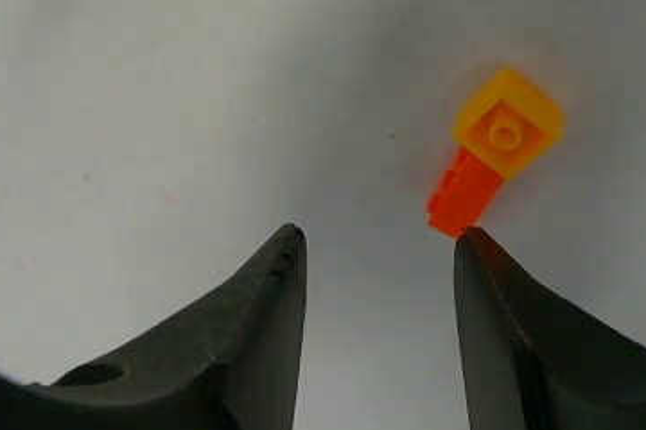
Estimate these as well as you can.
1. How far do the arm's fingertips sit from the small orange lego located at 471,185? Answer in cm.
Close to 2.4 centimeters.
